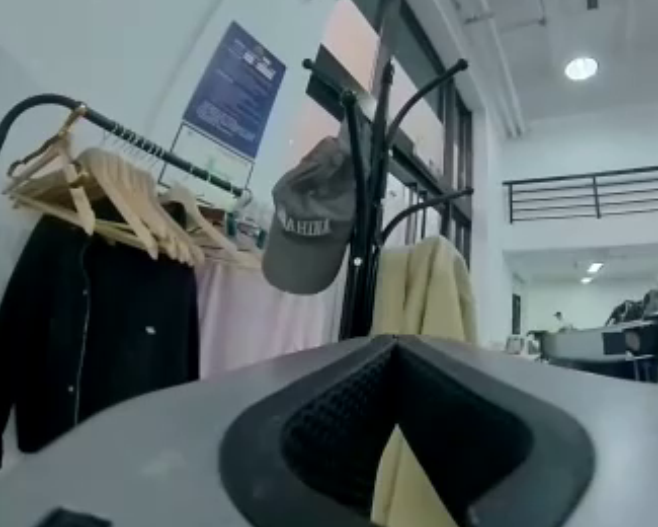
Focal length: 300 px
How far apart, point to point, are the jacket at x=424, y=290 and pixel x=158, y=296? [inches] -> 20.7
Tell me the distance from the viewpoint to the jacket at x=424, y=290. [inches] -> 14.0
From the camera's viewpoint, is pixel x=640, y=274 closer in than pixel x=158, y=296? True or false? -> False.
